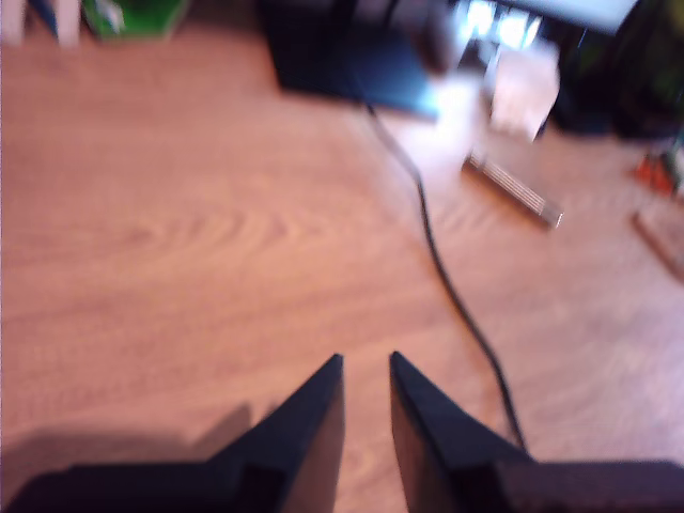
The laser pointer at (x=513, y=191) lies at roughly 47.8 cm from the camera.
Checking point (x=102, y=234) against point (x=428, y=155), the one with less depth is point (x=102, y=234).
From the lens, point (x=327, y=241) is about 35.0 cm away.
